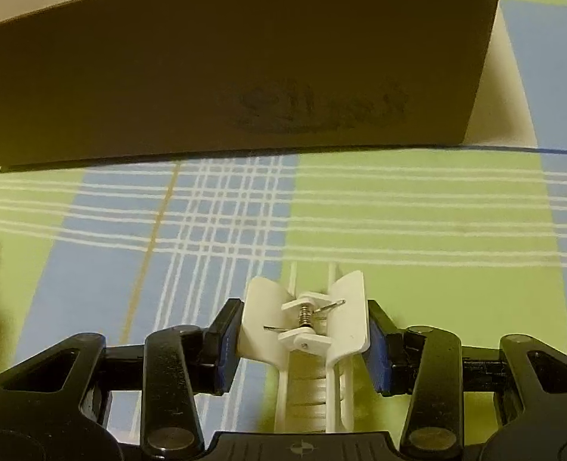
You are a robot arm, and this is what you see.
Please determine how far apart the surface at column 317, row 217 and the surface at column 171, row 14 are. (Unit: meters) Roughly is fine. 0.13 m
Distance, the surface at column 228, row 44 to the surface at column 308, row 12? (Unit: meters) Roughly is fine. 0.04 m
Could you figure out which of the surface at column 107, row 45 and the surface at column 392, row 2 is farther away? the surface at column 107, row 45
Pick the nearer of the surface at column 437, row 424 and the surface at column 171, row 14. the surface at column 437, row 424
